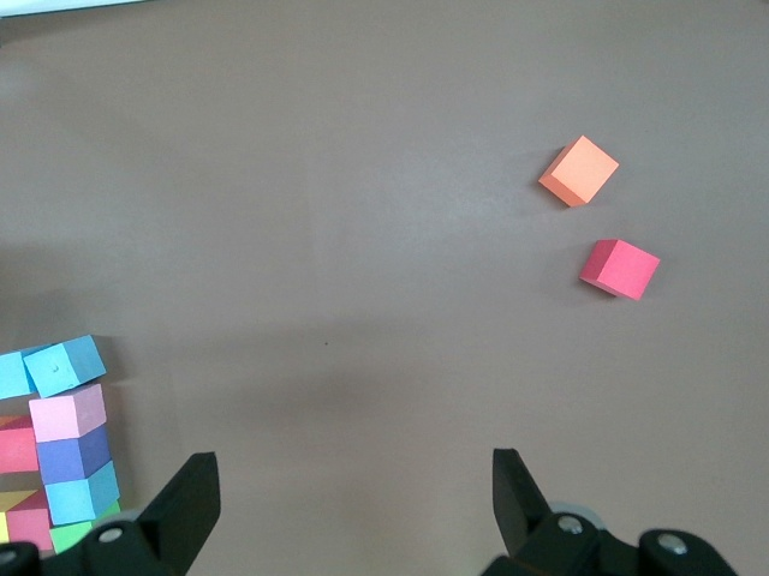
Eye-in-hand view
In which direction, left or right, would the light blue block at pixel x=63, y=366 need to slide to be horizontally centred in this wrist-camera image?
Right.
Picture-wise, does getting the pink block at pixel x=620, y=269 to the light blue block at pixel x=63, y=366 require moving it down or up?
Down.
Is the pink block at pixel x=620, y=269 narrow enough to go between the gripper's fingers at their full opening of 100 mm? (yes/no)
Yes.
